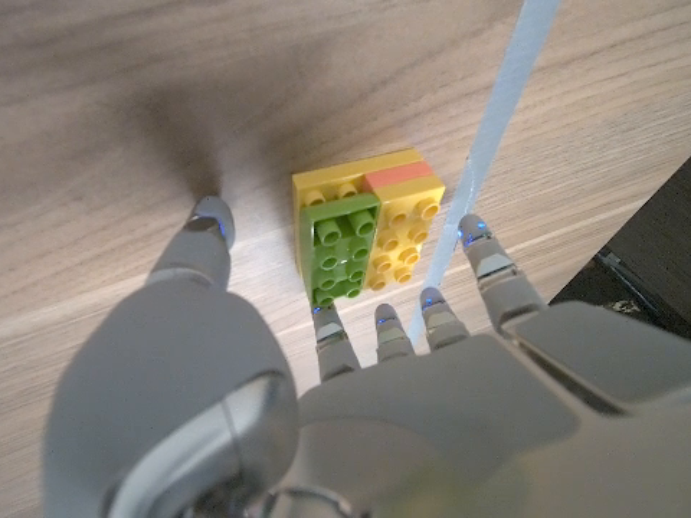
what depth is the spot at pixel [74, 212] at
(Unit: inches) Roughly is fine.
It's roughly 5in from the lens.
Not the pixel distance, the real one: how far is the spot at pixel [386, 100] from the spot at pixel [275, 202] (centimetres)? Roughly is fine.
Approximately 6cm.
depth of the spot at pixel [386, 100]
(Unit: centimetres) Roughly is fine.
The spot at pixel [386, 100] sits about 14cm away.
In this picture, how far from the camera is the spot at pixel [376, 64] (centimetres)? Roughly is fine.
Around 13cm.
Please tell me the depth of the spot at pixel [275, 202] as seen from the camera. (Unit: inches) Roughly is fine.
The spot at pixel [275, 202] sits about 6in away.
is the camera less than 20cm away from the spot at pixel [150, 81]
yep
